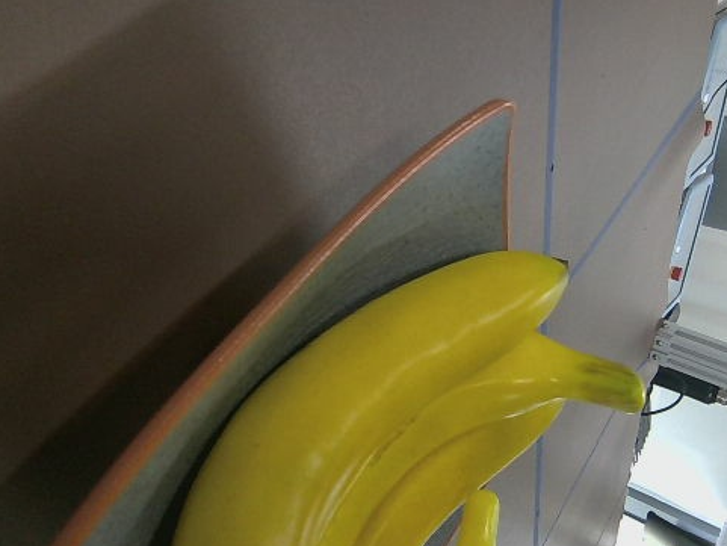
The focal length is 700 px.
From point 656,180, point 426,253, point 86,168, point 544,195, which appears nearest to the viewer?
point 86,168

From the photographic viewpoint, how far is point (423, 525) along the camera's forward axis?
0.28 metres

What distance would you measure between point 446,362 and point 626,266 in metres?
0.55

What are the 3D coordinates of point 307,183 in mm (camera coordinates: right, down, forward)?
(-21, -33, 261)

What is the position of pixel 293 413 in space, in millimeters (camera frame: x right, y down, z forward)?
(-20, 40, 202)

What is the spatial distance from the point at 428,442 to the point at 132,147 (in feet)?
0.50

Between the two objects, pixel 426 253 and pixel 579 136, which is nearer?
pixel 426 253

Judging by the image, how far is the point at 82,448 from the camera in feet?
0.71

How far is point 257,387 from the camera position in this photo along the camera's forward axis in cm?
21.6

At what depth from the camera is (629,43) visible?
1.665 ft

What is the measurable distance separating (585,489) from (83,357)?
863 millimetres

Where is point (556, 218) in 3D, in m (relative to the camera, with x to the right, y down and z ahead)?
(0.140, -0.039, 0.499)

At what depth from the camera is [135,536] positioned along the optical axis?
0.567ft

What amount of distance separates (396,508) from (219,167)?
143mm

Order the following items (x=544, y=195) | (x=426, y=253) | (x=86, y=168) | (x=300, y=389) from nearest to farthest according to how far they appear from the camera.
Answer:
1. (x=86, y=168)
2. (x=300, y=389)
3. (x=426, y=253)
4. (x=544, y=195)

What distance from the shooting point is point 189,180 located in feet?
0.71

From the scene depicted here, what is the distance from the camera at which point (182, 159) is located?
8.31 inches

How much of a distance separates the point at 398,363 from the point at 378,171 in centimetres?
10.5

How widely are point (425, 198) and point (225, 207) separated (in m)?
0.07

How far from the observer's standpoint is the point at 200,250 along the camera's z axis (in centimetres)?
22.9

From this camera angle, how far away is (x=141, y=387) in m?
0.23

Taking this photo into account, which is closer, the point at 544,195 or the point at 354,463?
the point at 354,463

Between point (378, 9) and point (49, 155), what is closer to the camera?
point (49, 155)
